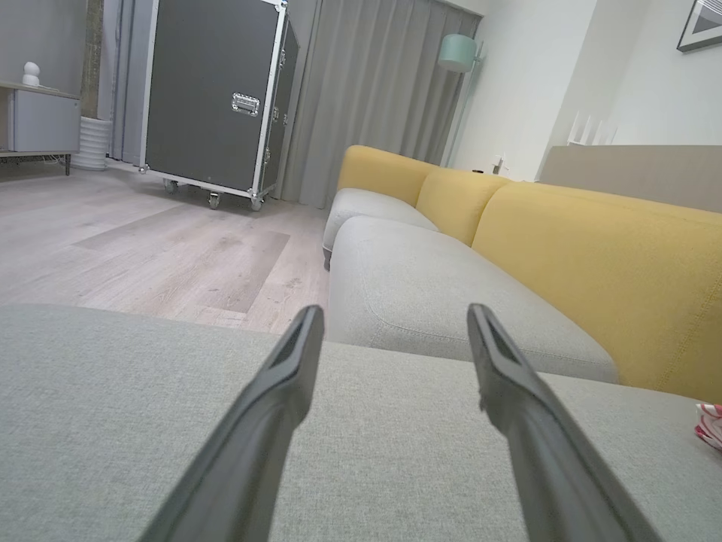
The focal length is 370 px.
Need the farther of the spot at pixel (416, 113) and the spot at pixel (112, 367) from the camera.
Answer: the spot at pixel (416, 113)
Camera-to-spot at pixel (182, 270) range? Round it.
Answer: 1.5 m
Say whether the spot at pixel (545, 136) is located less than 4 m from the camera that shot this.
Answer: yes
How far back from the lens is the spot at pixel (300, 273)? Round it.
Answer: 1.7 m
